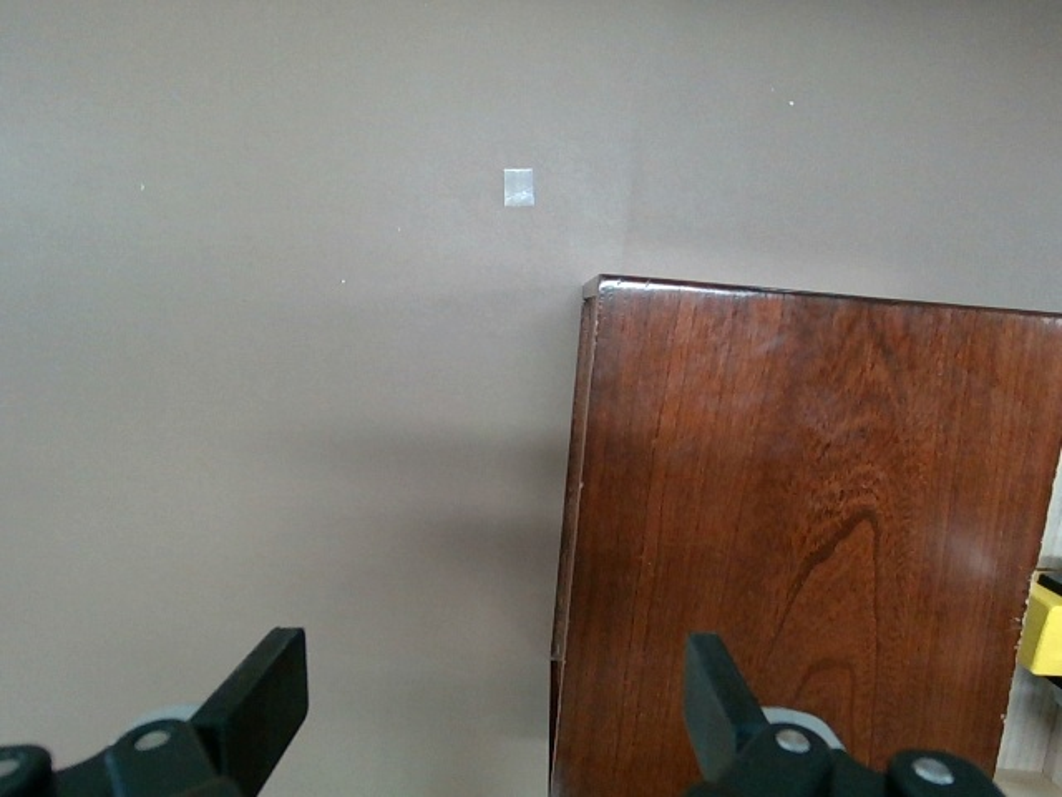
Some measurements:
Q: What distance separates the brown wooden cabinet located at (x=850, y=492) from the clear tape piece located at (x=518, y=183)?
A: 34.4 centimeters
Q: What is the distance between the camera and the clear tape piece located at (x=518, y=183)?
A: 52.6 centimeters
